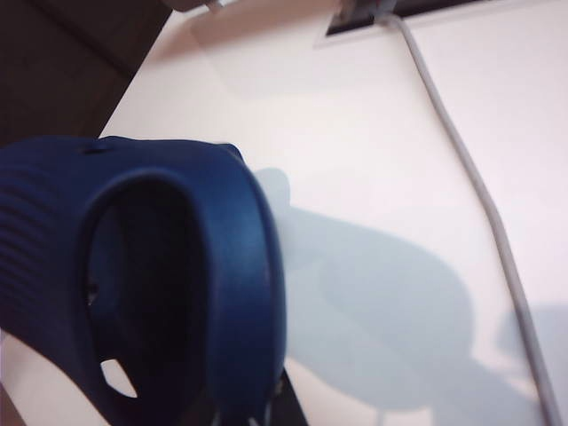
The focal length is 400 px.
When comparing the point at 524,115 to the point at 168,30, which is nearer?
the point at 524,115

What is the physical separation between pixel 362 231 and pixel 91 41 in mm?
3084

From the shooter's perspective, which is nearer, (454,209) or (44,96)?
(454,209)

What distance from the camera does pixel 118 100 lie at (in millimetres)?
2968

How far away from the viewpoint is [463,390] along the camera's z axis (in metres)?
0.238

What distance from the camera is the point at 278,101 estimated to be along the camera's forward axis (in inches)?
19.39

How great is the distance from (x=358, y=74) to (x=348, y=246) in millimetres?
197

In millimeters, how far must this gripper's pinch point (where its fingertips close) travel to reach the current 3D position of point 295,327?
241

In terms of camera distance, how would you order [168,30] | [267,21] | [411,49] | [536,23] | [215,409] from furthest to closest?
[168,30] > [267,21] > [411,49] > [536,23] > [215,409]

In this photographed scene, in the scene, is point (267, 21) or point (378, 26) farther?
point (267, 21)

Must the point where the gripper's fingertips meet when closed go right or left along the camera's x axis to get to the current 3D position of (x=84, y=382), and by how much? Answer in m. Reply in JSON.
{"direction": "left", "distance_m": 0.052}

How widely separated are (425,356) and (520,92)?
0.672ft

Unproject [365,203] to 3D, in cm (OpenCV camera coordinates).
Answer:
(6.5, -0.7, 34.2)

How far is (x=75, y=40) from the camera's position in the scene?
2739mm

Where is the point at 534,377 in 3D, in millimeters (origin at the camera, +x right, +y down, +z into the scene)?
(133, 90, 219)

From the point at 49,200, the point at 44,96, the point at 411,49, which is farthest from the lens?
the point at 44,96

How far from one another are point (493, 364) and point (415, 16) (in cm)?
33.8

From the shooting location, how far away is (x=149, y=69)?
82.2 cm

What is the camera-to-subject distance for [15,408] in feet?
1.711

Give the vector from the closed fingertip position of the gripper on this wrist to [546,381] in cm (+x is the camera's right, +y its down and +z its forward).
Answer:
(14.5, 5.3, 11.8)

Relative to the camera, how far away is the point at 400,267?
11.68 inches

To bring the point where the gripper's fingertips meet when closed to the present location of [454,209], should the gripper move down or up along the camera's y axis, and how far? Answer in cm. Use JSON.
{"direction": "up", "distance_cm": 3.9}

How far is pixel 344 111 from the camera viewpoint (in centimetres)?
41.1

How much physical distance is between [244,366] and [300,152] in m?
0.350

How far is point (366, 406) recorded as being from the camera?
26.8 centimetres

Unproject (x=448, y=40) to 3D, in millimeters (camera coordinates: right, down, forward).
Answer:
(145, -156, 370)

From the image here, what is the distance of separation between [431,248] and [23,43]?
3.047 m
